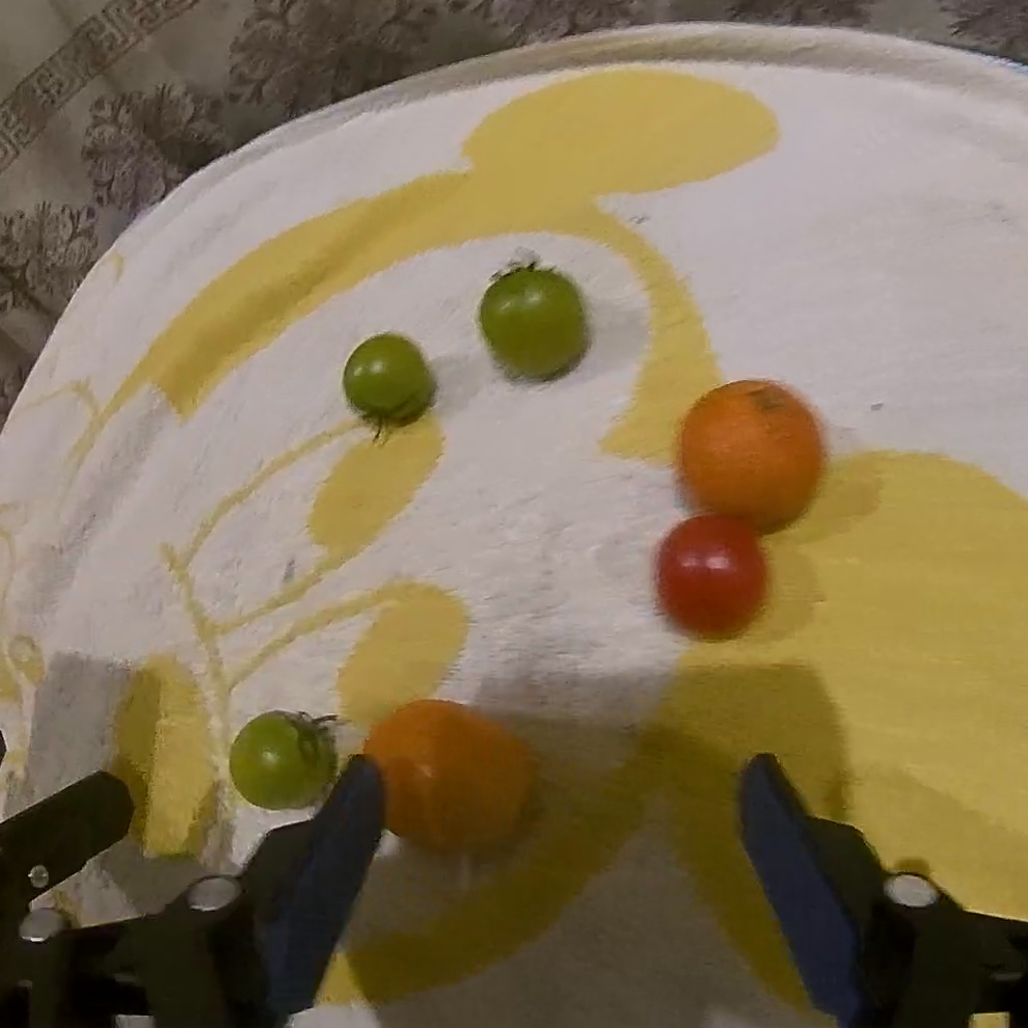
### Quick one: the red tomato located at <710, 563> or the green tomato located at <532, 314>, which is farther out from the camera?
The green tomato.

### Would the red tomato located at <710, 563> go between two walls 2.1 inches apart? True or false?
True.

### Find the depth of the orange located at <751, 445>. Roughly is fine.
0.14 meters.

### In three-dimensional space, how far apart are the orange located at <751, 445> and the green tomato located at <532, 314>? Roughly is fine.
0.08 meters.

